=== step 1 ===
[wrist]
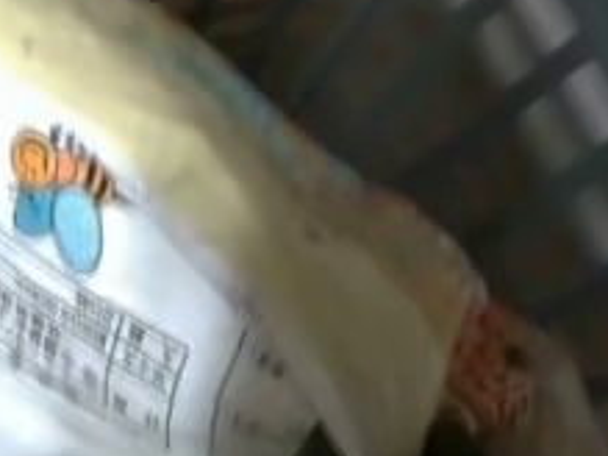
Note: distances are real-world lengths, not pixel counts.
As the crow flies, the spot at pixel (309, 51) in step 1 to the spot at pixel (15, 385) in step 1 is 26.4 cm.
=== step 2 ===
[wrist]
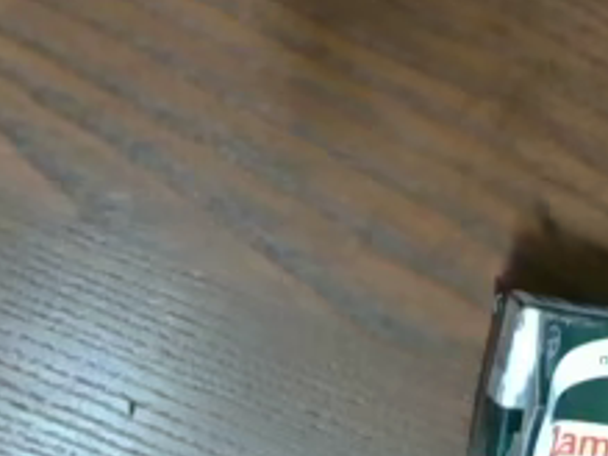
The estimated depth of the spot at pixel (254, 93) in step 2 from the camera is 23.4 cm.
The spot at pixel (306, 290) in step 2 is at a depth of 24.1 cm.
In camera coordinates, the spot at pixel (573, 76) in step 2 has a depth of 23.3 cm.
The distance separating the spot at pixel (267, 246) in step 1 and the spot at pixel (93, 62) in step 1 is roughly 2.8 cm.
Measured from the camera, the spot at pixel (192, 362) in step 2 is 24.3 cm away.
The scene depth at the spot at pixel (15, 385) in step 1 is 11.8 cm.
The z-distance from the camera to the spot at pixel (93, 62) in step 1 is 9.7 cm.
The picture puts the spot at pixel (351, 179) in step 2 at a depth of 23.7 cm.
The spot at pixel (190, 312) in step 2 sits 24.2 cm from the camera.
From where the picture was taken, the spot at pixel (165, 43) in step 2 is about 23.2 cm away.
